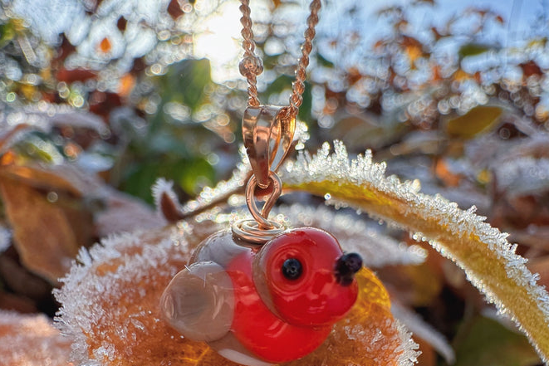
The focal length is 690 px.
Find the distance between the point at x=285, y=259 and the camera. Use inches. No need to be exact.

~3 in

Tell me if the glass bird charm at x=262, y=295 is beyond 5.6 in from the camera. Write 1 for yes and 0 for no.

0

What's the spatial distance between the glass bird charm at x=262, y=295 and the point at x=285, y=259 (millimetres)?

~4 mm

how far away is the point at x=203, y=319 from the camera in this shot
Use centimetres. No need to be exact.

~7 cm

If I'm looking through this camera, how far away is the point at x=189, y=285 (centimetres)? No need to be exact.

~7 cm

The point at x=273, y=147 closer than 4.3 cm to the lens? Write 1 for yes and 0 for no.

0

